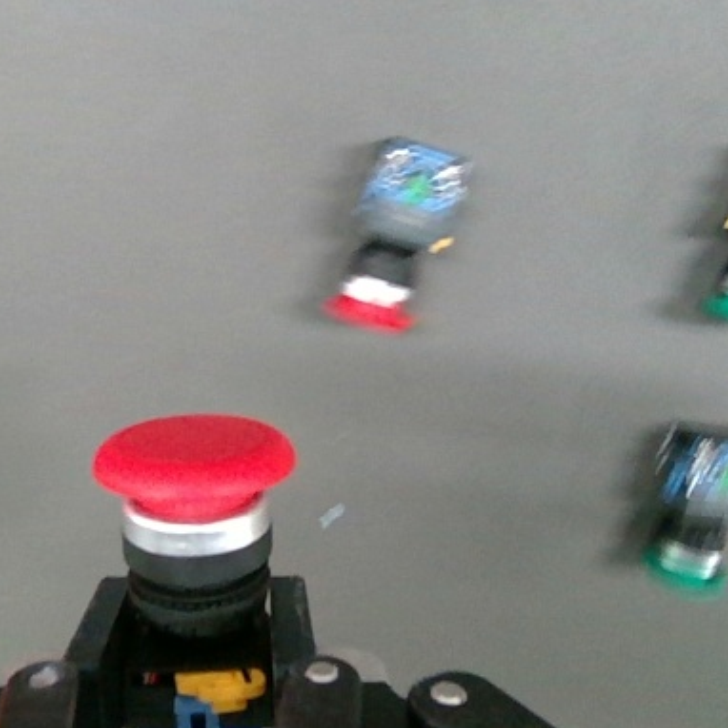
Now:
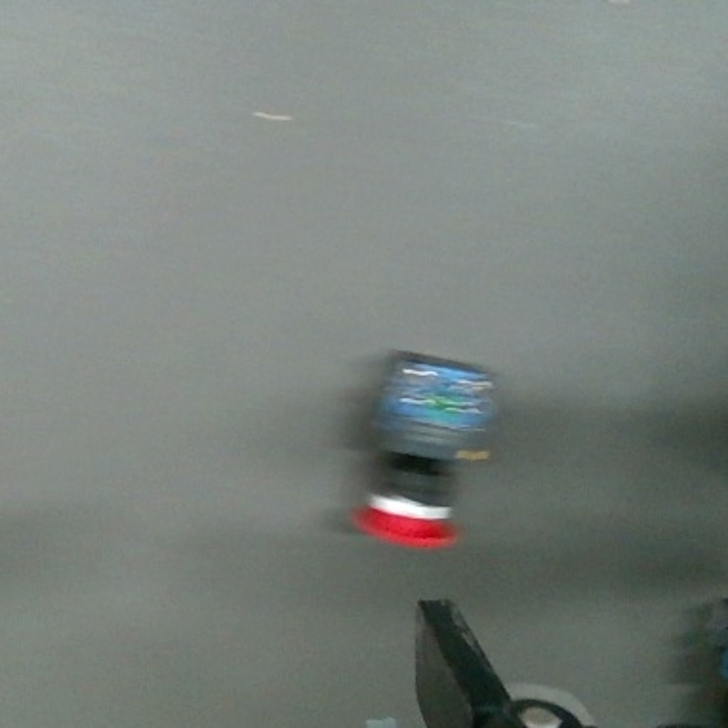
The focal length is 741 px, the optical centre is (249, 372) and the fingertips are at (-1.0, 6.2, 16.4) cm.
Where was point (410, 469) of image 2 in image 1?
[380, 256]
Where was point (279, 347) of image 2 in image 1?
[266, 126]
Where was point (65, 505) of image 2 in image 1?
[45, 274]
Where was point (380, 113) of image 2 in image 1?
out of view
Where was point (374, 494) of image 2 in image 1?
[343, 279]
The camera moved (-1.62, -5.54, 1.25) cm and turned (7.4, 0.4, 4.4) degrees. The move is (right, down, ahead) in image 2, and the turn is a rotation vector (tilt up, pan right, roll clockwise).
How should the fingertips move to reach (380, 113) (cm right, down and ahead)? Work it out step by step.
Match in image 1: out of view, so can't triangulate
Estimated depth ≈ 29.9 cm
Right of the camera = (x − centre x) × depth / focal length = (380 − 249) × 29.9 / 741 = 5.3 cm
Down from the camera = (y − centre y) × depth / focal length = (113 − 372) × 29.9 / 741 = -10.5 cm
From the fingertips = (right, down, depth) − fingertips = (5.3, -10.5, 29.9) − (-1.0, 6.2, 16.4) = (6.3, -16.7, 13.5) cm
Between the fingers? no
